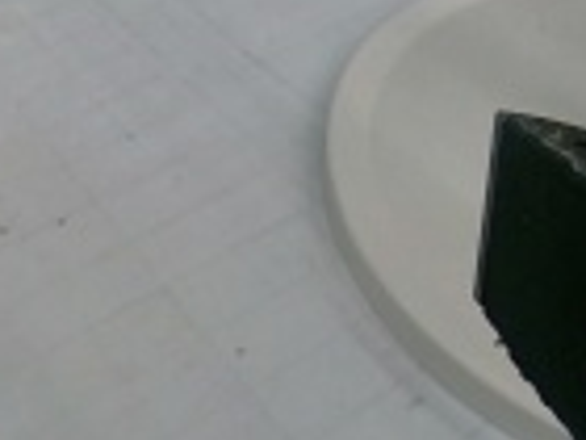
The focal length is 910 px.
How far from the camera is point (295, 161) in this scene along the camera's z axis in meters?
0.285

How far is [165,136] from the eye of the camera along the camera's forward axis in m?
0.291

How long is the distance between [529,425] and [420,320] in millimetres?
33

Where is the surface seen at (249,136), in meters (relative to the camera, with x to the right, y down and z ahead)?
(-0.015, -0.027, 0.292)

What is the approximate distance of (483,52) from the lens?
307 mm

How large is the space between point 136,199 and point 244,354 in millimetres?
63

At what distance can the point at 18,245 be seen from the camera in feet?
0.844

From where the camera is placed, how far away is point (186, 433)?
0.221 meters

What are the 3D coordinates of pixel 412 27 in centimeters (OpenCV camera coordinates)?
(3.9, -6.6, 31.6)

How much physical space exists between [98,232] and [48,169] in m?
0.032

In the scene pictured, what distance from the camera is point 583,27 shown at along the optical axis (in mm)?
318

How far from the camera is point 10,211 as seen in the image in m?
0.266

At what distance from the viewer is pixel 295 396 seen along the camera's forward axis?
23.0 cm

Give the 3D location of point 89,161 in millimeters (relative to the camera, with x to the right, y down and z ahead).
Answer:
(-64, -18, 281)

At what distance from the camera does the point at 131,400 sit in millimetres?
227

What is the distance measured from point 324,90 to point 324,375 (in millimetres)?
111
